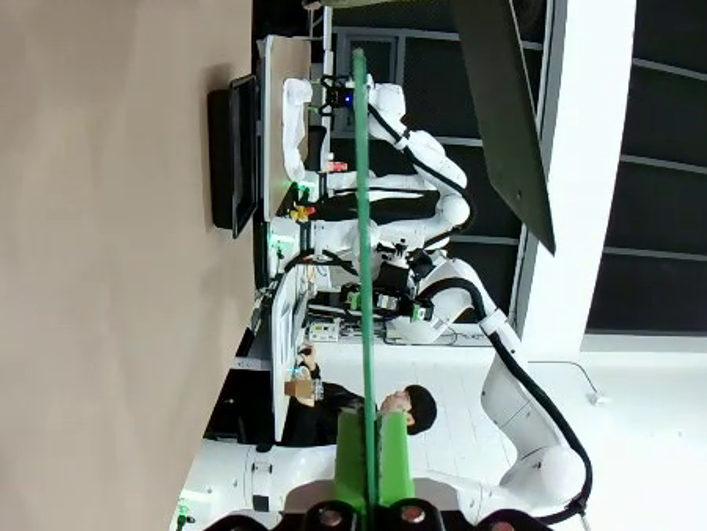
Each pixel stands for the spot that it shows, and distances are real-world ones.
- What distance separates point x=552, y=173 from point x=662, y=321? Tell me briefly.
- The distance of point x=552, y=173 from point x=662, y=321 is about 222.4 centimetres.
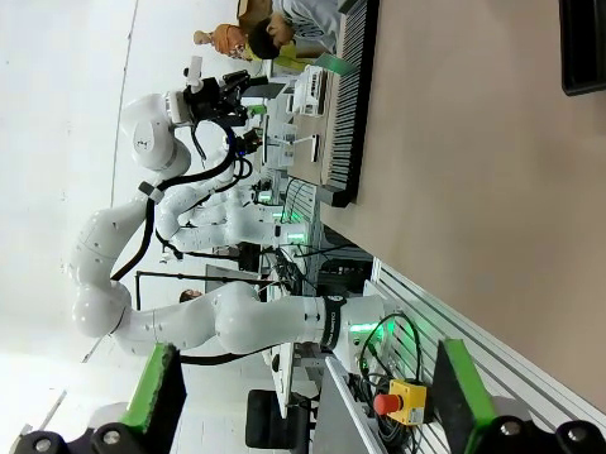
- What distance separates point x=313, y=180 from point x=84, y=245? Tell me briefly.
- The distance of point x=313, y=180 from point x=84, y=245 is about 141.2 centimetres.
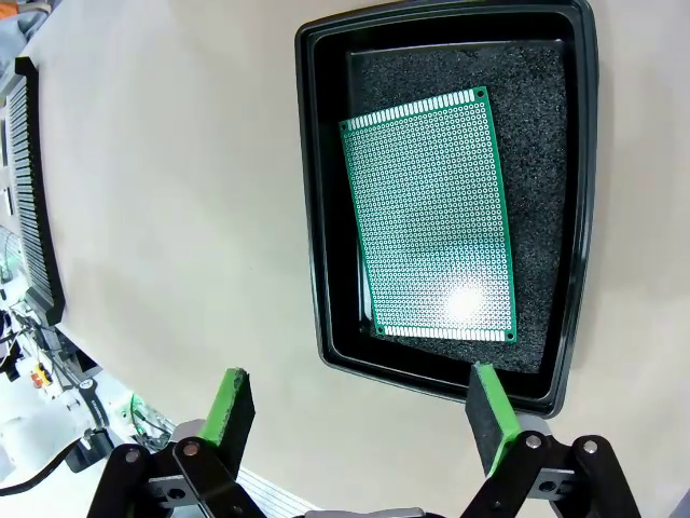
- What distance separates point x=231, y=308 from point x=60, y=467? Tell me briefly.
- The distance of point x=231, y=308 from point x=60, y=467 is about 402.5 centimetres.
